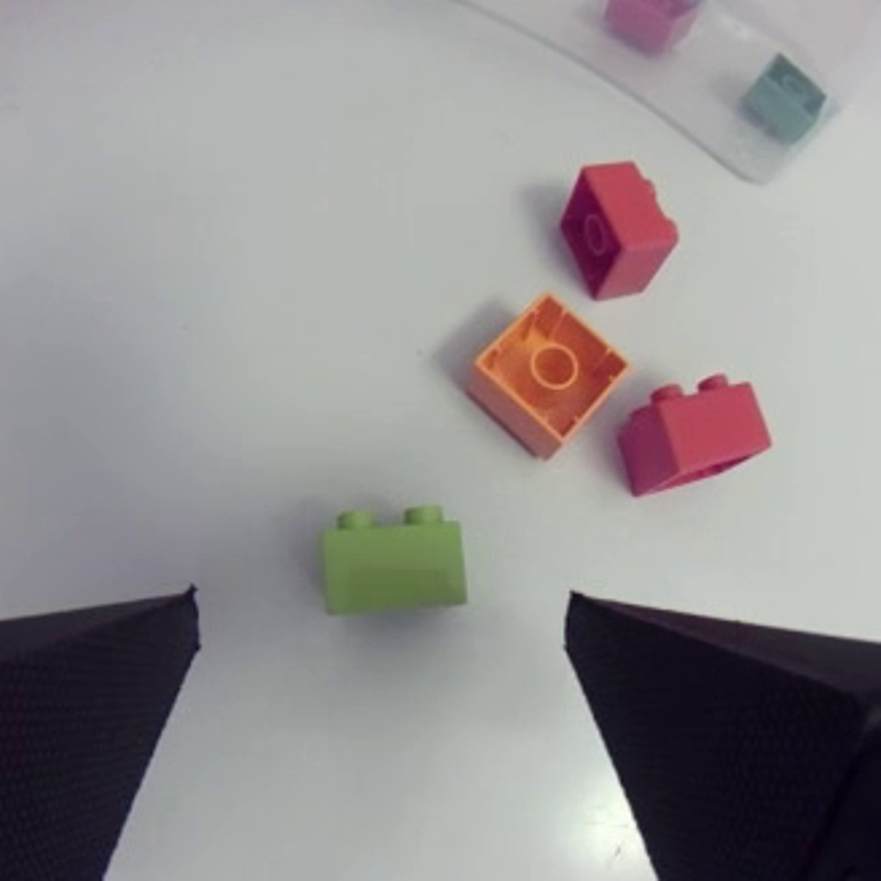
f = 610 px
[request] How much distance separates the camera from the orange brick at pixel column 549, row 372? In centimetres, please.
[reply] It's about 16cm away.
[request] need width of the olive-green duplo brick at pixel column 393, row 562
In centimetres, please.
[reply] Maybe 2cm.
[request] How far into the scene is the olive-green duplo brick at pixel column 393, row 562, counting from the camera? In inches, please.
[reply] Somewhere near 5in.
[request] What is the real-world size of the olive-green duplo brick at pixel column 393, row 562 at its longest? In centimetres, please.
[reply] 3cm.
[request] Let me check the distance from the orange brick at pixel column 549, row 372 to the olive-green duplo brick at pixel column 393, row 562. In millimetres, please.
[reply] Around 70mm.
